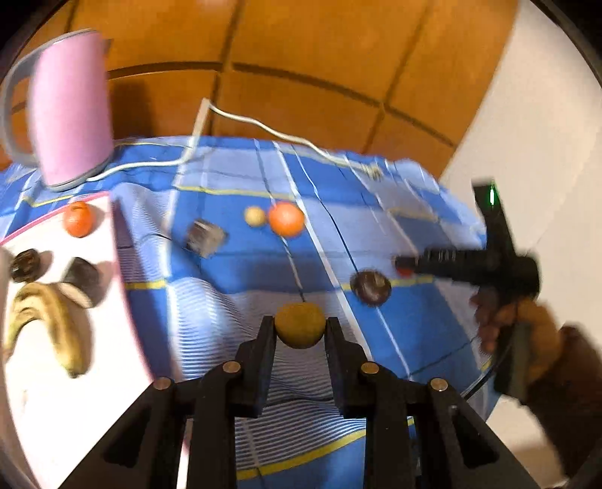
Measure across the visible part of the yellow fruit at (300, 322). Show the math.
Physical span: about 2.5 cm
Edges: (300, 302), (300, 348)
Apparent span = 348 - 302 = 46 px
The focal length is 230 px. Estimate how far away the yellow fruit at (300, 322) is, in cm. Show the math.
Distance = focal length * physical span / apparent span = 230 * 2.5 / 46 = 12.5 cm
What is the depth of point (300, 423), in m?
0.133
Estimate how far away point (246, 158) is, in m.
0.366
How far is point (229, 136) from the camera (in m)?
0.433
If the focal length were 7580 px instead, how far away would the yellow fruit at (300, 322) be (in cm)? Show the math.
Distance = focal length * physical span / apparent span = 7580 * 2.5 / 46 = 412.0 cm
